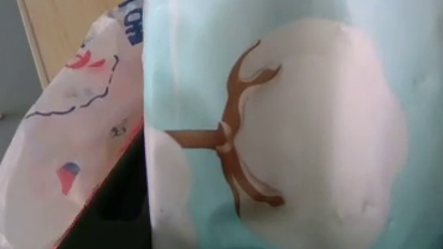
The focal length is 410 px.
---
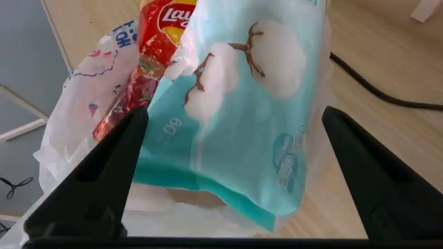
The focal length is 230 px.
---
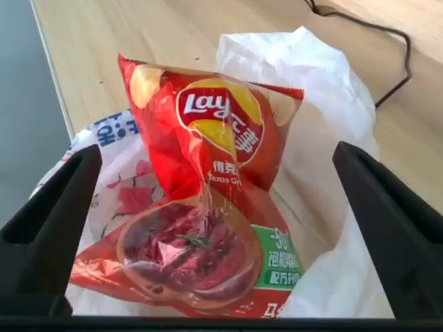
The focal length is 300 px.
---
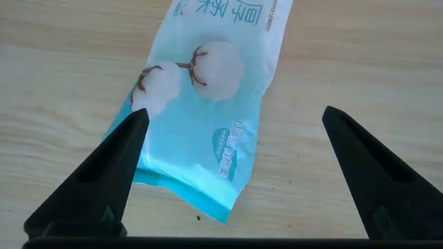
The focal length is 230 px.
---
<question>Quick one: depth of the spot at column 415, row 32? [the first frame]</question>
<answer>Around 0.067 m</answer>
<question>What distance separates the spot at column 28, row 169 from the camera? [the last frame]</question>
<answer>Around 0.219 m</answer>
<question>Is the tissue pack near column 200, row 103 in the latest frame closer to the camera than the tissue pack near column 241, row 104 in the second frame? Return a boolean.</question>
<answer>False</answer>
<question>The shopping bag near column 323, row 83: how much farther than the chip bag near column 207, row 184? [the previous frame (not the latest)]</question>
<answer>Around 0.112 m</answer>
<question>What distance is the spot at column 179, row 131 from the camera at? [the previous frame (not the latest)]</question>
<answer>Around 0.171 m</answer>
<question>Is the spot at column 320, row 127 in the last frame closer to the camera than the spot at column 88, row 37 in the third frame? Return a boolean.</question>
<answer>True</answer>
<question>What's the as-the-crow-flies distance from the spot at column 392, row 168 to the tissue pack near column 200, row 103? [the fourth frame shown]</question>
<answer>Around 0.143 m</answer>
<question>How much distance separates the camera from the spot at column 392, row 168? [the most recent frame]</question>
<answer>Around 0.081 m</answer>
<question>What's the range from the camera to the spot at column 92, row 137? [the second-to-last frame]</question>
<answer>Around 0.288 m</answer>
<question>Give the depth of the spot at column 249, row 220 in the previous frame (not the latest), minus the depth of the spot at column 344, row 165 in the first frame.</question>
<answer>0.091 m</answer>
